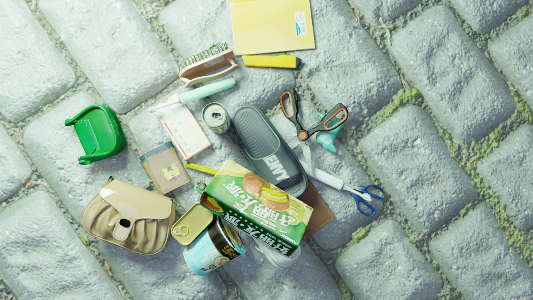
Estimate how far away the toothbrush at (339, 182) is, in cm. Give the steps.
Edges: (302, 166), (371, 199)
True size parallel to the image plane ≈ 19.1 cm
Apparent size = √((371 - 302)² + (199 - 166)²) = 76 px
Focal length ≈ 380 px
Distance = focal length × true size / apparent size = 380 × 19.1 / 76 = 95.5 cm
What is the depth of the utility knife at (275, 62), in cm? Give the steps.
Edges: (243, 61), (301, 61)
True size parallel to the image plane ≈ 14.7 cm
Apparent size = 301 - 243 = 58 px
Distance = focal length × true size / apparent size = 380 × 14.7 / 58 = 96.3 cm
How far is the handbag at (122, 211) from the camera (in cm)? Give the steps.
Edges: (87, 204), (170, 234)
True size parallel to the image plane ≈ 20.7 cm
Apparent size = √((170 - 87)² + (234 - 204)²) = 88 px
Distance = focal length × true size / apparent size = 380 × 20.7 / 88 = 89.4 cm
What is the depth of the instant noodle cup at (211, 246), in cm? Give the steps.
Edges: (234, 228), (192, 271)
True size parallel to the image plane ≈ 14.2 cm
Apparent size = √((234 - 192)² + (271 - 228)²) = 60 px
Distance = focal length × true size / apparent size = 380 × 14.2 / 60 = 89.9 cm
